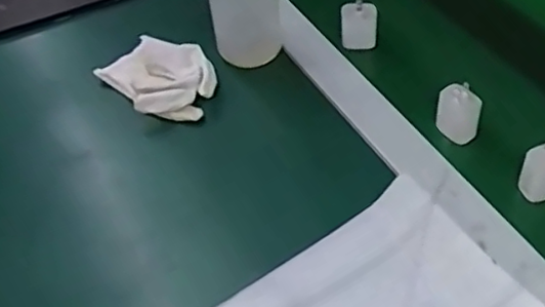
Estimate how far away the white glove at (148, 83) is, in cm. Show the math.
Endpoints: (94, 70), (215, 91)
Actual size ≈ 13.1 cm
Size in pixels = √((215 − 94)² + (91 − 70)²) = 123 px
Focal length ≈ 660 px
Distance from the camera = focal length × actual size ÷ size in pixels = 660 × 13.1 ÷ 123 = 70.3 cm
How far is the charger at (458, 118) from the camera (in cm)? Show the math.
Endpoints: (458, 83), (459, 145)
Actual size ≈ 6.3 cm
Size in pixels = √((459 − 458)² + (145 − 83)²) = 62 px
Distance from the camera = focal length × actual size ÷ size in pixels = 660 × 6.3 ÷ 62 = 67.1 cm
